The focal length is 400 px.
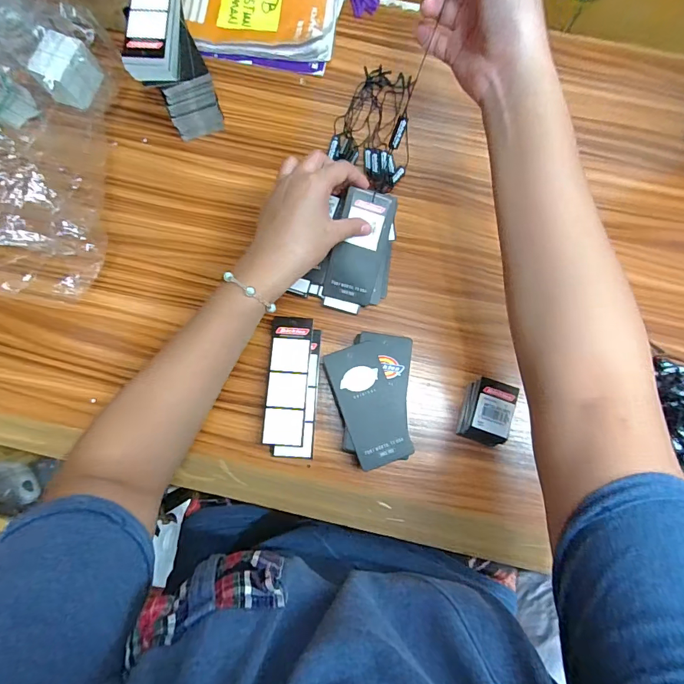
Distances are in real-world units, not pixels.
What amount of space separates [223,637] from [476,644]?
132 mm

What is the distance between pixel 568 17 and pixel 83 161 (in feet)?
1.957

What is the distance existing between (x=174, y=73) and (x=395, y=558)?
499 millimetres

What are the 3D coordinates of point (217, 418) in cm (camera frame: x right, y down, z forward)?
(-11.7, 7.1, 37.8)

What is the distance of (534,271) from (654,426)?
0.118 m

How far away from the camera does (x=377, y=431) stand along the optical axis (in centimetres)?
35.9

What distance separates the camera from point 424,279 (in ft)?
1.375

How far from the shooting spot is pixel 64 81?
0.410 m

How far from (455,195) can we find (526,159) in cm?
18.1

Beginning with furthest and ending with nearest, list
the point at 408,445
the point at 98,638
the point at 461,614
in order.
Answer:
the point at 408,445
the point at 461,614
the point at 98,638

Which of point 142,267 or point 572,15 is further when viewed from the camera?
point 572,15

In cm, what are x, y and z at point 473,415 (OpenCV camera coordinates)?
(12.4, 6.8, 37.7)

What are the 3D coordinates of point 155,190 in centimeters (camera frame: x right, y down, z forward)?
(-19.9, -16.3, 42.4)

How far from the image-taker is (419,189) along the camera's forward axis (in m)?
0.440

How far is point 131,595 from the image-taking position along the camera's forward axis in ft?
0.764

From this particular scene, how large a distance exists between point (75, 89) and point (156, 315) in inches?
10.31

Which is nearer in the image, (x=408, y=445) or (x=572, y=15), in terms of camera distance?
(x=408, y=445)

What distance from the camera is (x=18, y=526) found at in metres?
0.248

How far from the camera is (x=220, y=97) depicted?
44.8 cm

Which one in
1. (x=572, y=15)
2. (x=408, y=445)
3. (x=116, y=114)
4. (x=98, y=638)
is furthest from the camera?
(x=572, y=15)

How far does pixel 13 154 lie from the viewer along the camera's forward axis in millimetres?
294

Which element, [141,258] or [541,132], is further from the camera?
[141,258]

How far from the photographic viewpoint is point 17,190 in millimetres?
302
